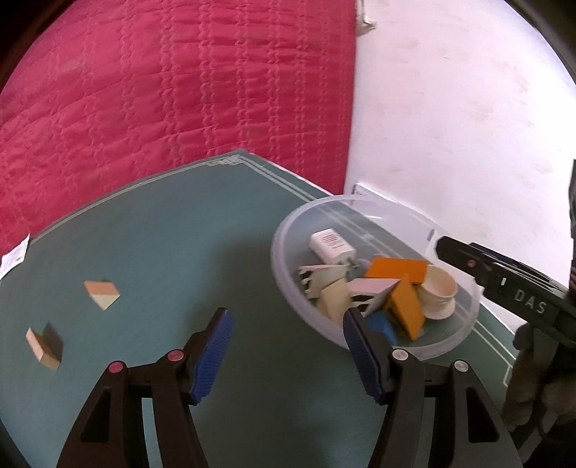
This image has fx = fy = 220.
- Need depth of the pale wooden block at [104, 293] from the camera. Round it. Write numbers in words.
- seventeen centimetres
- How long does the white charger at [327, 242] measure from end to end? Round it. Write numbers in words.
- five centimetres
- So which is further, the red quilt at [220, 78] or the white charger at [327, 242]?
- the red quilt
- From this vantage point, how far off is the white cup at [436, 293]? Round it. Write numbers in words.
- eighteen centimetres
